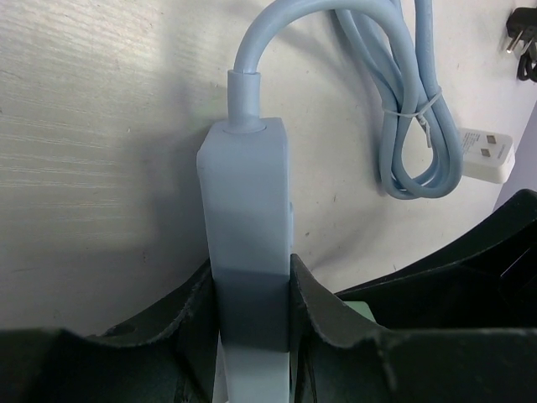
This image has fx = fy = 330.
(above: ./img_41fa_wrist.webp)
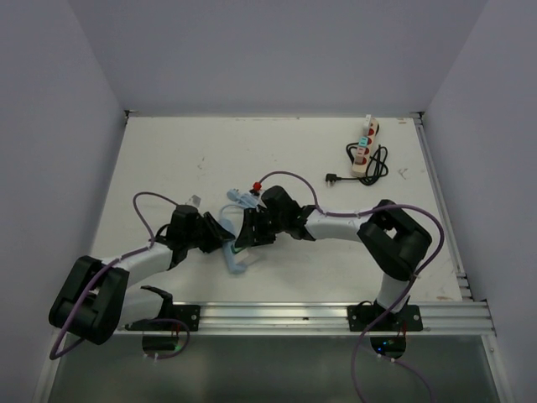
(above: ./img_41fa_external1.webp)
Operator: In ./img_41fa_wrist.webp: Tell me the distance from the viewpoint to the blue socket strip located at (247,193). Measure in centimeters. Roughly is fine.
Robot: 10 cm.
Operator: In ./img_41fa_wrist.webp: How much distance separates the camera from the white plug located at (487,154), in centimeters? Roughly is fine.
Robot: I'd estimate 30 cm.
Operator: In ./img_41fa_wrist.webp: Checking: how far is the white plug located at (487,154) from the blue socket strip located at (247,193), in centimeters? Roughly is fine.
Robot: I'd say 30 cm.
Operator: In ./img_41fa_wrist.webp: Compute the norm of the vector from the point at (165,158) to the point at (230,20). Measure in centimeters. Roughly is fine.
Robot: Around 5 cm.
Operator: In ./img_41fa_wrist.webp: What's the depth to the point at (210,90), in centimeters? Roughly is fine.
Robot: The depth is 12 cm.
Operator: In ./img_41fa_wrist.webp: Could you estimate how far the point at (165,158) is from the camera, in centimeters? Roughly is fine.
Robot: Around 12 cm.
